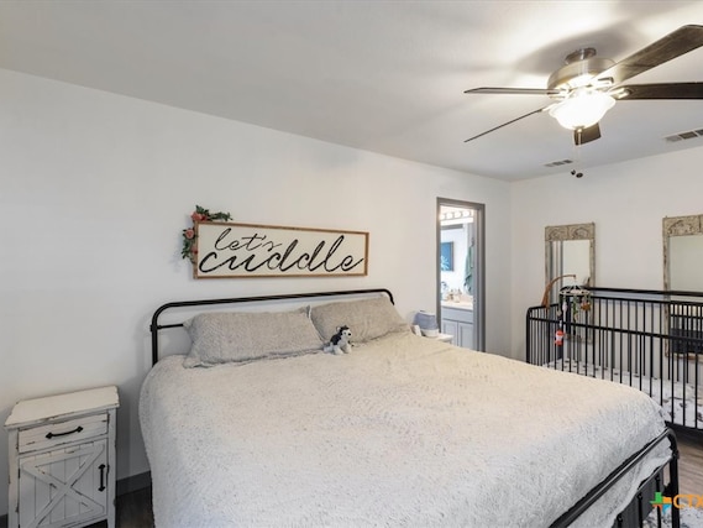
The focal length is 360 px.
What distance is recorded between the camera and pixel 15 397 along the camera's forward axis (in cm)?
203

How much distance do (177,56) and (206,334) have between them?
156 cm

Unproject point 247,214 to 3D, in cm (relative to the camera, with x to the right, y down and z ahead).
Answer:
(-78, -37, 278)

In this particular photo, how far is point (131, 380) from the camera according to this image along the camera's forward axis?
2.32 meters

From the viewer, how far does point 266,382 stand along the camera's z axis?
1907 millimetres

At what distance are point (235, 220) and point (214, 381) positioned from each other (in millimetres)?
1240

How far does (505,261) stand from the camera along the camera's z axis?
465 cm

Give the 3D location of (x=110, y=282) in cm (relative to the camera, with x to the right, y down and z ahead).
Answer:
(-148, 11, 227)

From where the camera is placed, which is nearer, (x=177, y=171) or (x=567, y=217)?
(x=177, y=171)

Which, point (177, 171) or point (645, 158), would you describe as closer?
point (177, 171)

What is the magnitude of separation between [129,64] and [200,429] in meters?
1.88

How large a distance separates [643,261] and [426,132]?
102 inches

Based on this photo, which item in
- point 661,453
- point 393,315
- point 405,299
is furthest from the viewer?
point 405,299

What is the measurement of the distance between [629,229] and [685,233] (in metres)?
0.44

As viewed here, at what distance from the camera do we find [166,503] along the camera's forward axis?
1.20 m

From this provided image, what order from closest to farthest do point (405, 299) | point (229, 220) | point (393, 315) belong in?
point (229, 220) → point (393, 315) → point (405, 299)

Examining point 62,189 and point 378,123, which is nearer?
point 62,189

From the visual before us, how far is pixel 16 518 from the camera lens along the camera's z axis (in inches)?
68.1

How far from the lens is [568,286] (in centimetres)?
407

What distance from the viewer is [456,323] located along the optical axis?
15.5 ft

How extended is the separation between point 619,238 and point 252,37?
3901 millimetres

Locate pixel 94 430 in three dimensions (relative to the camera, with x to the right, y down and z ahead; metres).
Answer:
(-1.32, 0.86, 1.91)

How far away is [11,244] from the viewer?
202 centimetres
